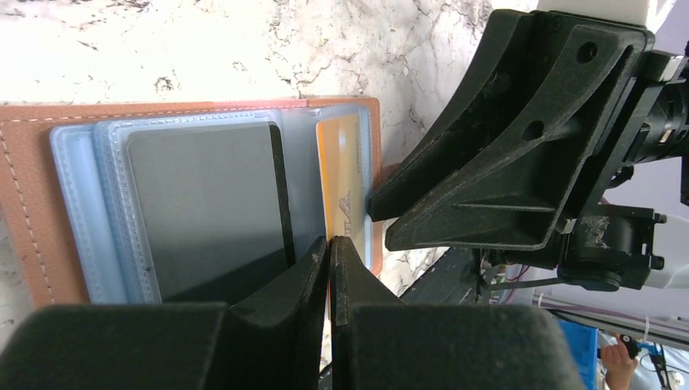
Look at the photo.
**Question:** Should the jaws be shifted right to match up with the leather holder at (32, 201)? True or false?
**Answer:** False.

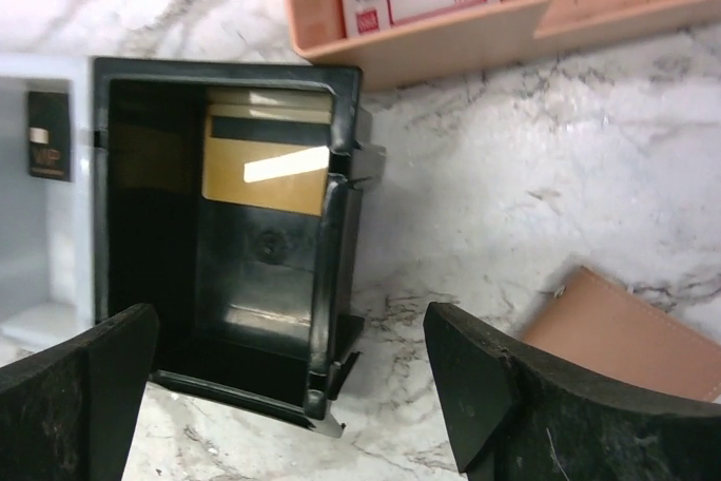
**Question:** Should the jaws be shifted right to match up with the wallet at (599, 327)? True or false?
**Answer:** True.

